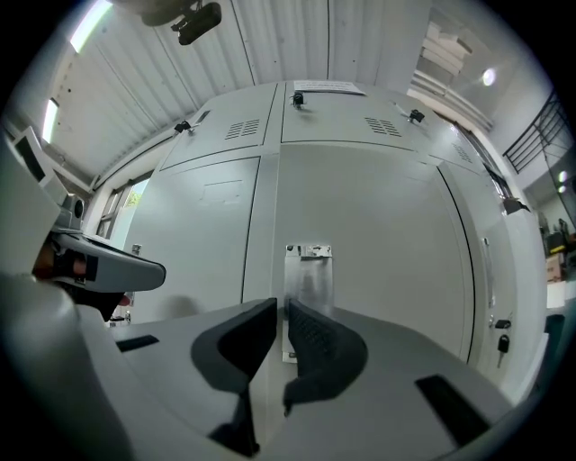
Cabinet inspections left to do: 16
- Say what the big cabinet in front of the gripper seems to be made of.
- Painted metal
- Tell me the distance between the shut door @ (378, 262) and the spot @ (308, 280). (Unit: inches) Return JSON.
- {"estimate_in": 3.0}
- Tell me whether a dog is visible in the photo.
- No, there is no dog in view.
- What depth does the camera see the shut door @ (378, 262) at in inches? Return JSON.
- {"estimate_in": 4.8}
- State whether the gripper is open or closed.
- Nearly closed
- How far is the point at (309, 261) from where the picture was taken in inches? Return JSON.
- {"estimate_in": 5.4}
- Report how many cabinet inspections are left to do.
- There are 16 cabinet inspections left to do.
